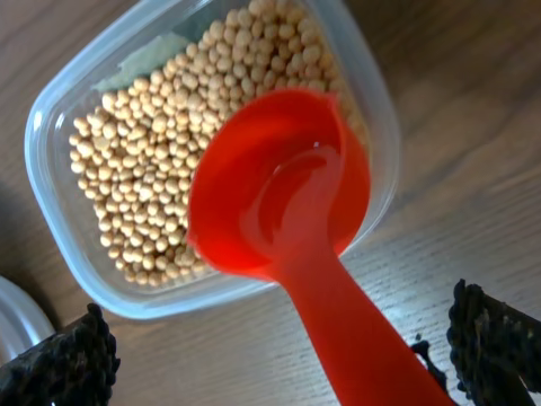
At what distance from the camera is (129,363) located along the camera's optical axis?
275 mm

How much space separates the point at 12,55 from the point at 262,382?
0.943 feet

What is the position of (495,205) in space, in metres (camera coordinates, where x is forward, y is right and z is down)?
(0.174, 0.108, 0.001)

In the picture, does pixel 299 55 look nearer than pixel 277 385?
Yes

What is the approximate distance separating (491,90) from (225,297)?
15.1 centimetres

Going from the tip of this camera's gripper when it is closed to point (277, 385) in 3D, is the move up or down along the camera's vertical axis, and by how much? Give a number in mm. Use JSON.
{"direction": "down", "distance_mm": 82}

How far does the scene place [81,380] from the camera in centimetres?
8.4

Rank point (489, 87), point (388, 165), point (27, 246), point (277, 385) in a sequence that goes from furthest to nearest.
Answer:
point (27, 246) > point (277, 385) > point (489, 87) > point (388, 165)

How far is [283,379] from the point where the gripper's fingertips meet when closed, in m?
0.158

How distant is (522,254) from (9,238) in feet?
1.168

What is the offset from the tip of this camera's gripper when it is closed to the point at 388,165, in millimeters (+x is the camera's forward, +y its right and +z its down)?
(28, 40, -47)

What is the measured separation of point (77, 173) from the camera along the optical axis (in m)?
0.183

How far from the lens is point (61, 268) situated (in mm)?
282

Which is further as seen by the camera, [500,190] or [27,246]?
[27,246]

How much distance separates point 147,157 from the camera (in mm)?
182

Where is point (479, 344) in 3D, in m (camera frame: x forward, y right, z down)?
(0.074, 0.043, 0.029)

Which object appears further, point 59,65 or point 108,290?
point 59,65

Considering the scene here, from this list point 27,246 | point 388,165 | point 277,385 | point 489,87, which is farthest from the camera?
point 27,246

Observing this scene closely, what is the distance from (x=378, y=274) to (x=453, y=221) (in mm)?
47

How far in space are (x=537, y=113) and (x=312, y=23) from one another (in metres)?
0.111

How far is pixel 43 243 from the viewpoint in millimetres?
284

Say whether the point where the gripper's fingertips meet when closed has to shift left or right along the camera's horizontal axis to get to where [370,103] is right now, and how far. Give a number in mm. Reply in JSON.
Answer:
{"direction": "right", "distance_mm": 34}

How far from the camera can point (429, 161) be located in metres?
0.181

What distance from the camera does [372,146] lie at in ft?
0.413

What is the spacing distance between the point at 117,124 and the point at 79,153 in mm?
25

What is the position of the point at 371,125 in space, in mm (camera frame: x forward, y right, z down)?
(124, 34, -26)

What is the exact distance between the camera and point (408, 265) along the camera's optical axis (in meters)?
0.193
